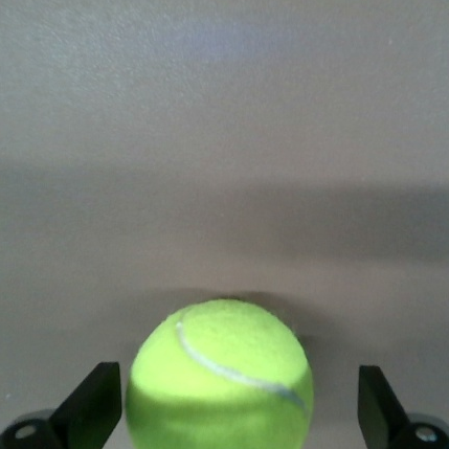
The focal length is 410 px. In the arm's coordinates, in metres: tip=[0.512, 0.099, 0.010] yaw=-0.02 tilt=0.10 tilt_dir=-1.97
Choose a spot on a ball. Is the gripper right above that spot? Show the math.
Ball: pixel (219, 398)
Spot straight below the gripper: (242, 374)
Error right in the image ~ -0.003 m
Error up in the image ~ 0.014 m (as if seen from straight overhead; perspective puts the point's pixel below the landing spot)
Image right, in the arm's axes = (cos(yaw), sin(yaw)) = (cos(-0.02), sin(-0.02)) = (1.000, -0.020)
Image up, in the arm's axes = (-sin(yaw), cos(yaw)) = (0.020, 1.000)
Move = error right * image right + error up * image up = -0.003 * (1.000, -0.020) + 0.014 * (0.020, 1.000) = (-0.003, 0.014) m
Target = tip + move = (0.512, 0.099) + (-0.003, 0.014) = (0.509, 0.113) m
Distance to move = sqrt((-0.003)**2 + 0.014**2) = 0.014 m
Lined up (within 0.02 m)? 0.014 < 0.02, so yes
